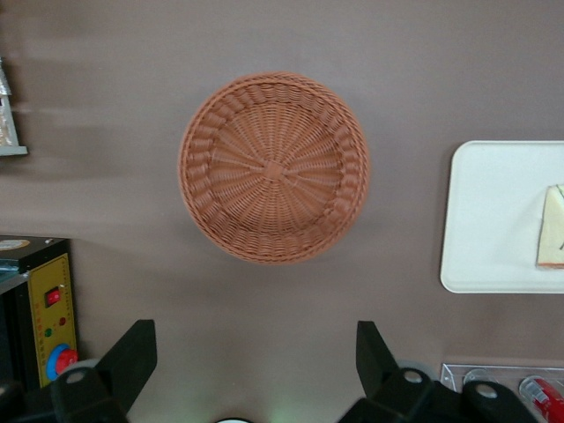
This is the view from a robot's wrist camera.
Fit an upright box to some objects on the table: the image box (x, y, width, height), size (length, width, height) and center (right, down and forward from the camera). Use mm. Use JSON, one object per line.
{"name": "round wicker basket", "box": [179, 72, 190, 191], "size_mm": [284, 282, 59], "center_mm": [-13, -63, 549]}

